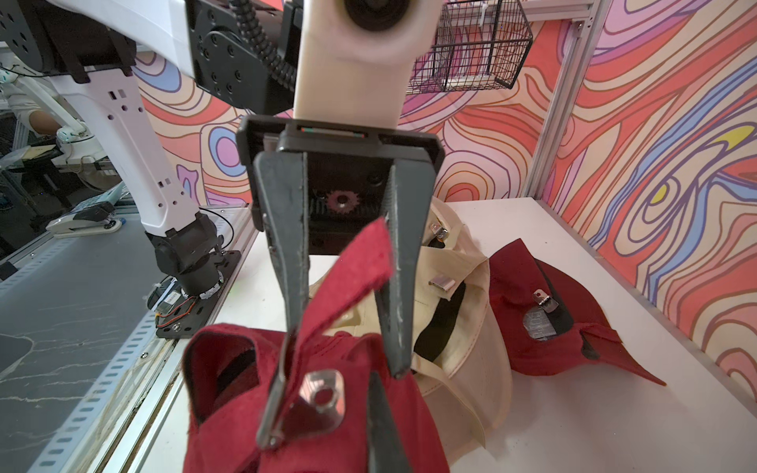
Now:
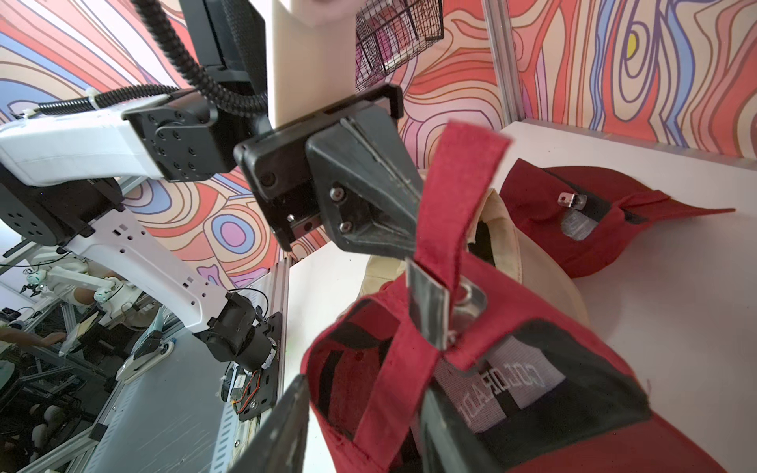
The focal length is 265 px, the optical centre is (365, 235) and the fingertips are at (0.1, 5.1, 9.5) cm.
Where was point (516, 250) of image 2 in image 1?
[479, 323]
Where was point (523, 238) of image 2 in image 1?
[489, 311]
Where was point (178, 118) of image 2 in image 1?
[240, 34]
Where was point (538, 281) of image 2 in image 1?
[484, 357]
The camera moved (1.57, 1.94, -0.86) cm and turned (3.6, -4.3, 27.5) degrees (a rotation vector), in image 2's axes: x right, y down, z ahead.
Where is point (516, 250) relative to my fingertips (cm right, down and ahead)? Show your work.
Same point in image 1: (479, 323)
Lens distortion: small, but non-square pixels can throw off triangulation
Depth by eye ≈ 29.0 cm
Right of the camera = (x - centre x) · depth / focal length = (516 - 365) · 29.0 / 265 = 16.5 cm
Down from the camera = (y - centre y) · depth / focal length = (250 - 235) · 29.0 / 265 = 1.6 cm
From the fingertips = (right, down, depth) - fingertips = (16.5, 1.6, 29.0) - (0.1, 5.1, 9.5) = (16.4, -3.5, 19.5) cm
Would closing now pinch that exact spot? no
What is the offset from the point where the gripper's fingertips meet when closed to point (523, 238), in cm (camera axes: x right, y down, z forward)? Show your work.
Same point in image 1: (489, 311)
Lens distortion: small, but non-square pixels can throw off triangulation
Depth by eye ≈ 29.1 cm
Right of the camera = (x - centre x) · depth / focal length = (523 - 365) · 29.1 / 265 = 17.4 cm
Down from the camera = (y - centre y) · depth / focal length = (238 - 235) · 29.1 / 265 = 0.3 cm
From the fingertips = (right, down, depth) - fingertips = (17.4, 0.3, 29.1) - (0.1, 5.1, 9.5) = (17.3, -4.8, 19.6) cm
Would closing now pinch that exact spot? no
